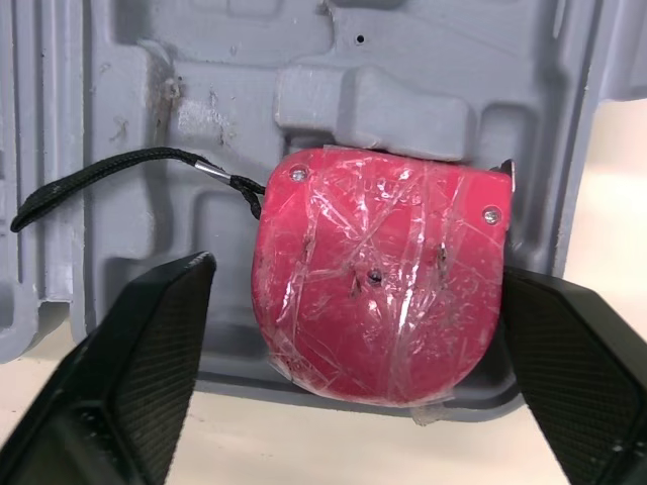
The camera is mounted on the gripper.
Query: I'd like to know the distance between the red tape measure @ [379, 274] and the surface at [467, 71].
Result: About 5.7 centimetres
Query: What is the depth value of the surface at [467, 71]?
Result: About 9.9 centimetres
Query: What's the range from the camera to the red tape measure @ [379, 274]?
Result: About 8.7 centimetres
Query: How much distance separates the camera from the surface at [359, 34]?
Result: About 9.8 centimetres
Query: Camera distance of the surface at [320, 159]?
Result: About 9.2 centimetres
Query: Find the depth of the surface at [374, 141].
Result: About 9.3 centimetres
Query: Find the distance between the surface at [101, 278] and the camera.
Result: About 10.3 centimetres
